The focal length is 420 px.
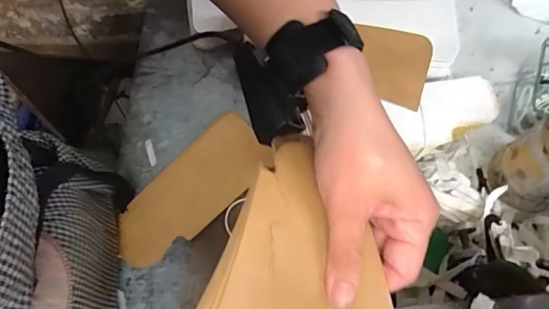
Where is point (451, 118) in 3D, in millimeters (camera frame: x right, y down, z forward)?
(163, -34, 395)

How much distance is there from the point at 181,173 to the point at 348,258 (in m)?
0.238

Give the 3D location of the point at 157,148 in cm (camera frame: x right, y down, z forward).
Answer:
(-12.3, -0.6, 43.9)

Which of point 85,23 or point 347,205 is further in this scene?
point 85,23

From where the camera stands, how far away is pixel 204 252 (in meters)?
0.399

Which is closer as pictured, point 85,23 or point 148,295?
point 148,295

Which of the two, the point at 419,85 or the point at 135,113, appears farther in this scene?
the point at 135,113

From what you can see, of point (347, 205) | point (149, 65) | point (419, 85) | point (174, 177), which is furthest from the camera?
point (149, 65)

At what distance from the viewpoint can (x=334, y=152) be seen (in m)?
0.235

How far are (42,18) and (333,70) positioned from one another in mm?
531

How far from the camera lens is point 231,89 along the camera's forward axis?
1.511ft

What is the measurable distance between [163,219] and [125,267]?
5.5cm

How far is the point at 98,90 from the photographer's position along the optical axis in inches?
40.34

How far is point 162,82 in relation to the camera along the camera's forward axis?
0.475 m

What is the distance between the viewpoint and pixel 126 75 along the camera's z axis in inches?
40.13

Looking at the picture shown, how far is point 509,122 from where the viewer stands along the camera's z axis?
452 mm

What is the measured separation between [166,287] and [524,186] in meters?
0.336

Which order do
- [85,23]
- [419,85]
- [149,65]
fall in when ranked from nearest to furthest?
[419,85] → [149,65] → [85,23]

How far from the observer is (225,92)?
46.1 cm

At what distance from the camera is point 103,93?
3.365 feet

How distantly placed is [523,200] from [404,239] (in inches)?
8.77

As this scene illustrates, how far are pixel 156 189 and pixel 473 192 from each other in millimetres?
310

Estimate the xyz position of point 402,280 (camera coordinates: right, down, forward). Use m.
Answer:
(0.072, 0.071, 0.244)
